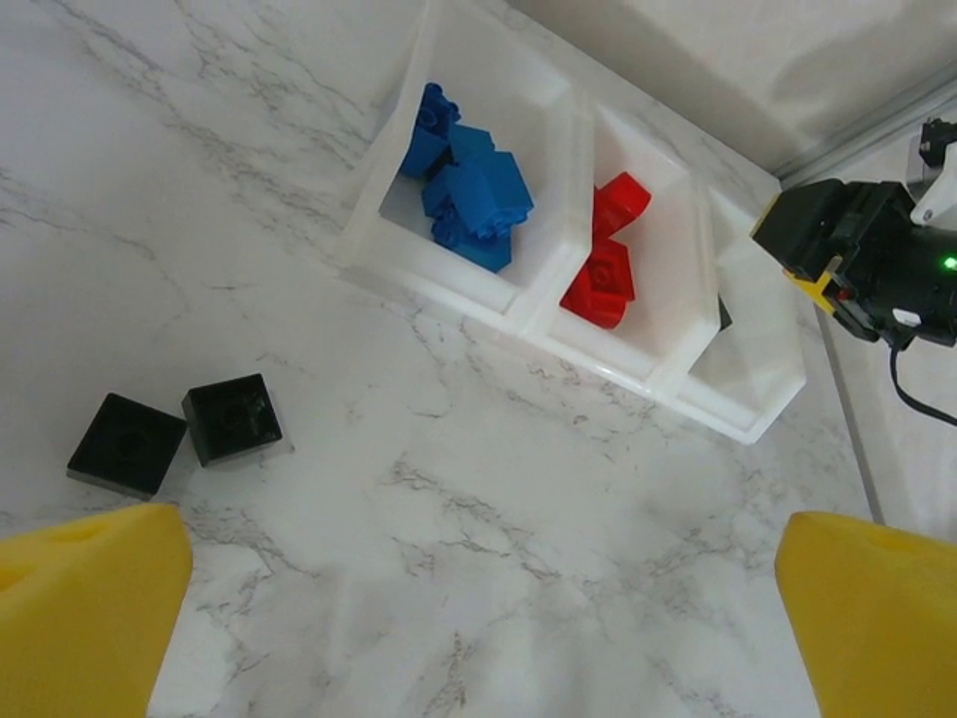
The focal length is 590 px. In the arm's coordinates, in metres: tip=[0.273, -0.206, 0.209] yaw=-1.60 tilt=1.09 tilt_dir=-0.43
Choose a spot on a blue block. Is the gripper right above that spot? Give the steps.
Blue block: at (489, 195)
Where the gripper would land: (200, 590)
Offset right in the picture ≈ 0.098 m
Offset up in the picture ≈ 0.212 m
Picture right, in the arm's axes = (cos(yaw), sin(yaw)) = (cos(-1.60), sin(-1.60)) = (-0.029, -1.000)
Picture up, in the arm's axes = (-sin(yaw), cos(yaw)) = (1.000, -0.029)
Move = offset right × picture right + offset up × picture up = 0.098 × (-0.029, -1.000) + 0.212 × (1.000, -0.029) = (0.209, -0.104) m
Target = tip + move = (0.273, -0.206) + (0.209, -0.104) = (0.482, -0.310) m
Distance to move = √(0.209² + (-0.104)²) = 0.233 m
Lined up (within 0.02 m)? 0.233 ≥ 0.02, so no
